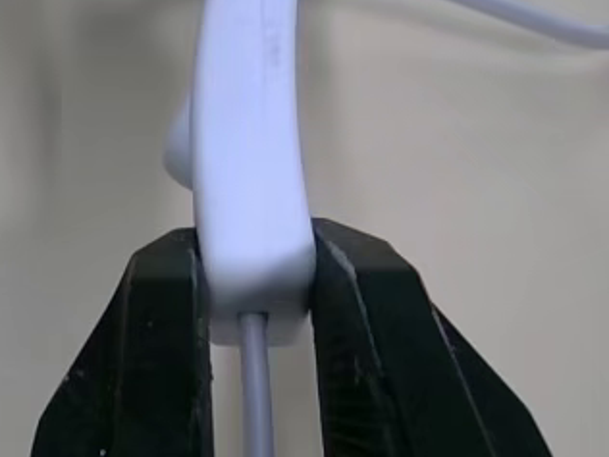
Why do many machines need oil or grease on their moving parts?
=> Lubrication reduces friction, so the parts wear less and stay cooler.
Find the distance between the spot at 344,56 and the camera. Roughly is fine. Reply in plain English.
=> Depth: 0.20 m.
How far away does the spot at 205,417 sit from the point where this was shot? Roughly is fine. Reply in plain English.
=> Roughly 0.07 m.
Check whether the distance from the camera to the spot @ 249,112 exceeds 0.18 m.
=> No
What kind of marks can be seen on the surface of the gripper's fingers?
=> light scratches and scuffs
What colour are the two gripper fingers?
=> The gripper fingers are black.
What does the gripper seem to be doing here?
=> It is gripping a long, pale object that has a cord coming out of its end.
